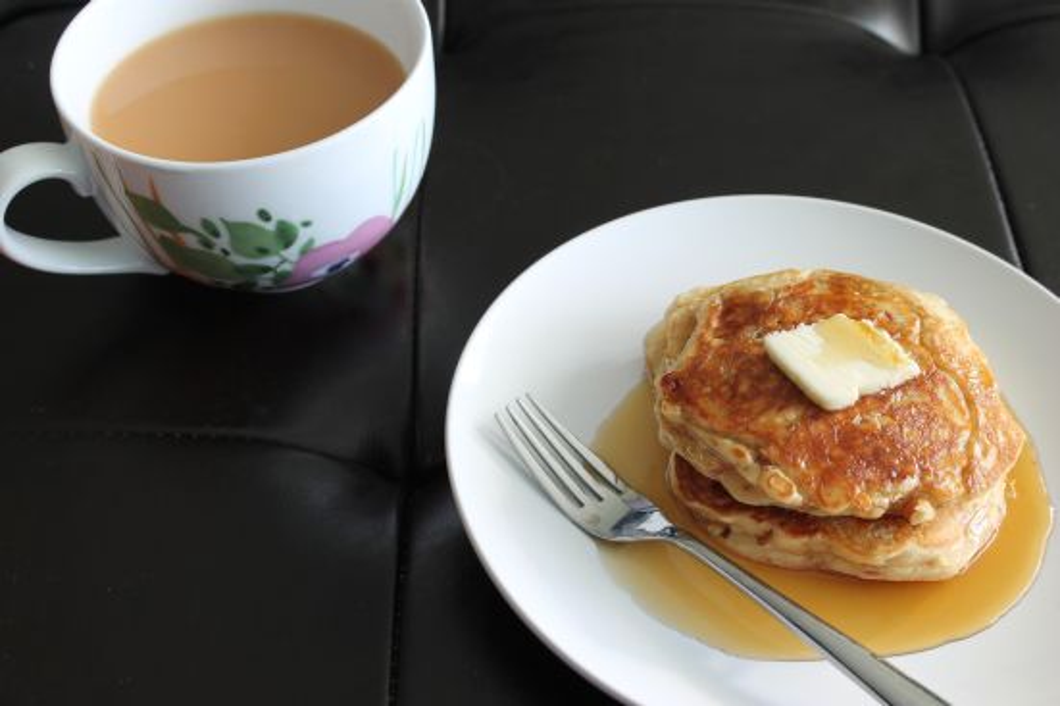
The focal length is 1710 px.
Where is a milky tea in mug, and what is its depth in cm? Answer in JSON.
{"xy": [243, 87], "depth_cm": 50.5}
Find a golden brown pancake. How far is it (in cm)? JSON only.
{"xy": [808, 439], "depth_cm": 42.6}
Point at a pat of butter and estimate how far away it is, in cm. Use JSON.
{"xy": [839, 360], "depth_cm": 43.4}
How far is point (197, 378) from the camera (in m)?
0.496
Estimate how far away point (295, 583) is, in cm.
44.8
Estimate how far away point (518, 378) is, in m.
0.476
